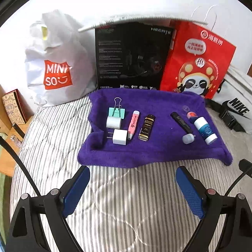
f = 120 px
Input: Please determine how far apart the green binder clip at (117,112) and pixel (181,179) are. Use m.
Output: It's about 0.242 m.
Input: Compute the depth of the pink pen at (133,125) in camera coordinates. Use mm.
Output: The camera is 284 mm from the pink pen at (133,125).
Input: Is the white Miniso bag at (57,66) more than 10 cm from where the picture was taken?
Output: yes
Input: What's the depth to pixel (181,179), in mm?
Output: Estimated at 90 mm.
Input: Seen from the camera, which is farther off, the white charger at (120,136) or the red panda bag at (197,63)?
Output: The red panda bag is the more distant one.
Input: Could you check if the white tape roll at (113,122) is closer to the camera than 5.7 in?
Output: no
